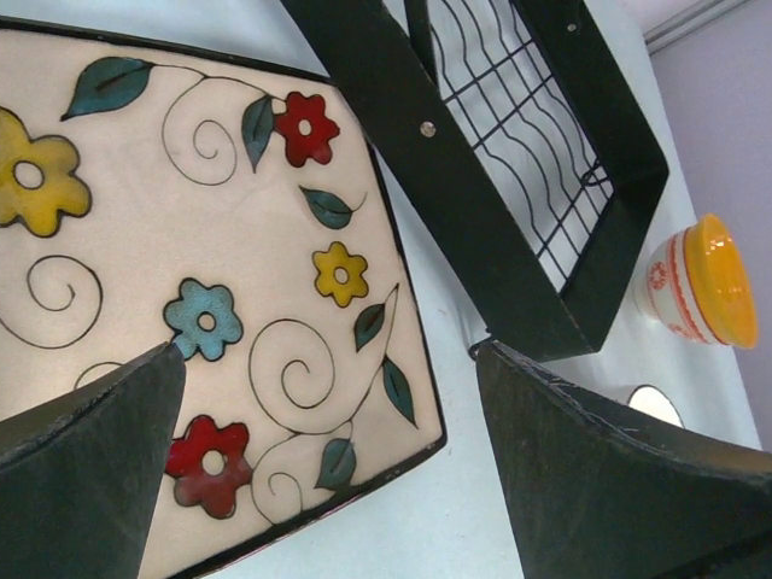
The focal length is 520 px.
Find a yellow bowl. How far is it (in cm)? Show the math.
Position in the image: (725, 319)
Endpoints: (699, 221), (741, 347)
Apparent span = √((741 - 699)² + (347 - 221)²) = 133 px
Actual span ≈ 11.4 cm
Depth = focal length × actual span / apparent span = 520 × 11.4 / 133 = 44.6 cm
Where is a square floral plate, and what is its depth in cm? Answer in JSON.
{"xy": [146, 208], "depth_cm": 21.5}
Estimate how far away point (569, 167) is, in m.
0.442
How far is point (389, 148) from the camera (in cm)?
28.5
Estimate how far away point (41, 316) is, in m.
0.179
